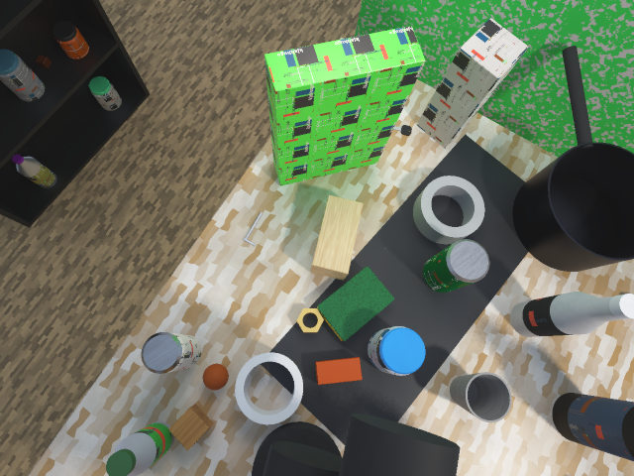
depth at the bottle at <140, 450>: 52.5 cm.
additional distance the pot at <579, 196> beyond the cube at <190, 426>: 17.7 cm.
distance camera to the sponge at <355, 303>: 68.5 cm.
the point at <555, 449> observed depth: 67.6 cm.
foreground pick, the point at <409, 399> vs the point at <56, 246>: The point at <409, 399>.
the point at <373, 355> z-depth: 64.3 cm.
